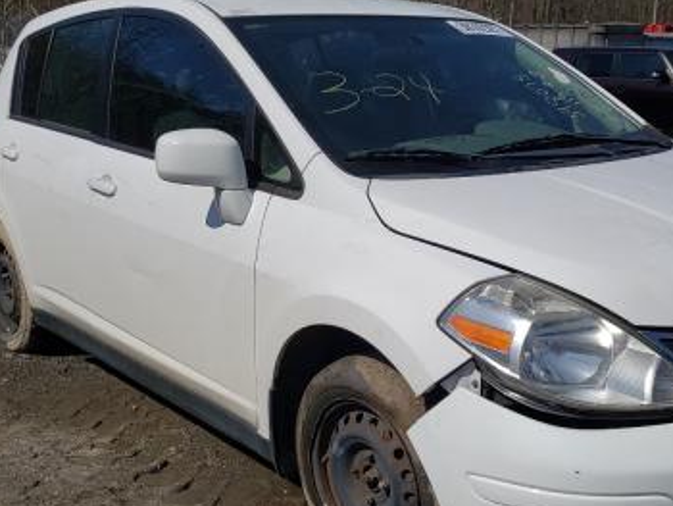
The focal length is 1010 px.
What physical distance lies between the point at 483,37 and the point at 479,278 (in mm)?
1807

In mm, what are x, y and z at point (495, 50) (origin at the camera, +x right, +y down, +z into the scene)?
(644, -815, 4124)

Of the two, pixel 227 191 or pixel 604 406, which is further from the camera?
pixel 227 191

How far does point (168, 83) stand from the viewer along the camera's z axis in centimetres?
398

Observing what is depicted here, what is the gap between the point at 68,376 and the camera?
16.9 ft

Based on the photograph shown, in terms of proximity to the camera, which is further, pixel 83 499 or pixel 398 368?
pixel 83 499

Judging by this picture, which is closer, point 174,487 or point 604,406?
point 604,406

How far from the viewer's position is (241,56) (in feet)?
11.7

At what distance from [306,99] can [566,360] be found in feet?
4.55

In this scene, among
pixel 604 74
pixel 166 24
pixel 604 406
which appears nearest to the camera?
pixel 604 406

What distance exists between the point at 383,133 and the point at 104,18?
1744mm

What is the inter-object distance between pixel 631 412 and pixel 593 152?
1.39m

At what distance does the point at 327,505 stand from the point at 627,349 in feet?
3.89

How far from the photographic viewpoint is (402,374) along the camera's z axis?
271 centimetres

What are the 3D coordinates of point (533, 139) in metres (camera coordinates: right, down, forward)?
(0.70, -0.40, 3.58)

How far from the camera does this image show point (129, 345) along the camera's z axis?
4140 millimetres

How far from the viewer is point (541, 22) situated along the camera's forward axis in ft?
174

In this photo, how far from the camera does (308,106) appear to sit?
339cm

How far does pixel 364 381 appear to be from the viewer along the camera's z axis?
286 cm

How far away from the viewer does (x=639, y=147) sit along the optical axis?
3.75 metres

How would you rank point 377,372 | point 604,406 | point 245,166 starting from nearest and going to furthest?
point 604,406 < point 377,372 < point 245,166

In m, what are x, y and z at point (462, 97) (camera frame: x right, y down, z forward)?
(0.46, -0.57, 3.71)

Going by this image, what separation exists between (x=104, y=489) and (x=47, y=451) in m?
0.50
